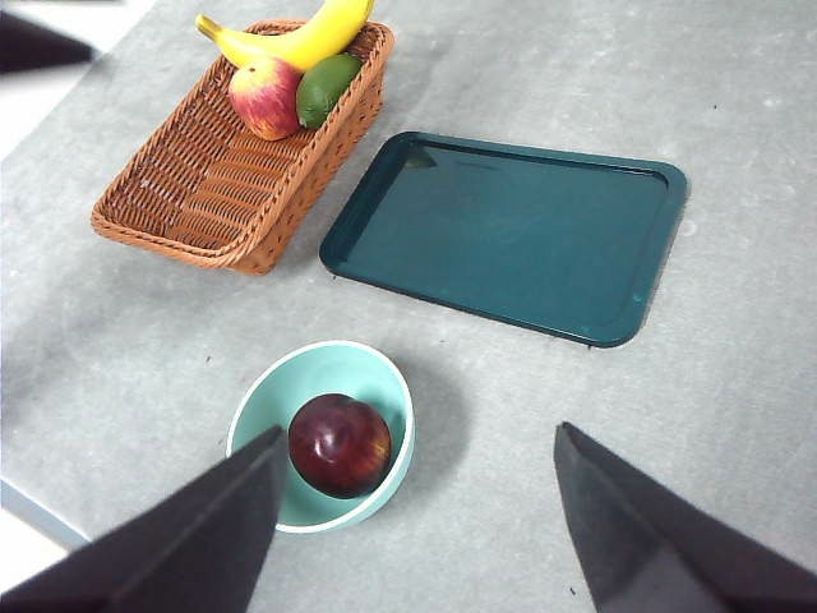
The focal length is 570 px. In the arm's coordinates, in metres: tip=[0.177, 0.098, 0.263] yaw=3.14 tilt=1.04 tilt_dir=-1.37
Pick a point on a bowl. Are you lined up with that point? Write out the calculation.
Bowl: pixel (333, 368)
Where the gripper would land, going straight down: below the image
Error right in the image ≈ -0.128 m
Error up in the image ≈ 0.151 m
Image right, in the arm's axes = (cos(yaw), sin(yaw)) = (cos(3.14), sin(3.14)) = (-1.000, 0.002)
Image up, in the arm's axes = (-sin(yaw), cos(yaw)) = (-0.002, -1.000)
Move = error right * image right + error up * image up = -0.128 * (-1.000, 0.002) + 0.151 * (-0.002, -1.000) = (0.128, -0.151) m
Target = tip + move = (0.177, 0.098) + (0.128, -0.151) = (0.305, -0.053) m
Distance to move = sqrt(0.128^2 + (-0.151)^2) = 0.198 m
Lined up (within 0.02 m)? 0.198 >= 0.02, so no
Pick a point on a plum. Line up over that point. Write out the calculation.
Plum: pixel (341, 445)
Where the gripper would land, going straight down: below the image
Error right in the image ≈ -0.107 m
Error up in the image ≈ 0.085 m
Image right, in the arm's axes = (cos(yaw), sin(yaw)) = (cos(3.14), sin(3.14)) = (-1.000, 0.002)
Image up, in the arm's axes = (-sin(yaw), cos(yaw)) = (-0.002, -1.000)
Move = error right * image right + error up * image up = -0.107 * (-1.000, 0.002) + 0.085 * (-0.002, -1.000) = (0.107, -0.085) m
Target = tip + move = (0.177, 0.098) + (0.107, -0.085) = (0.284, 0.013) m
Distance to move = sqrt(0.107^2 + (-0.085)^2) = 0.137 m
Lined up before moving (within 0.02 m)? 0.137 >= 0.02, so no
